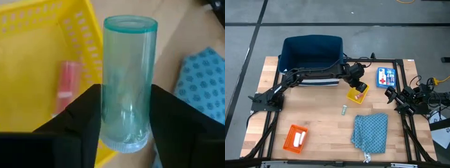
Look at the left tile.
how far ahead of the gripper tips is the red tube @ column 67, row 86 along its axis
3.6 inches
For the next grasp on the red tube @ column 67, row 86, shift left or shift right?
Left
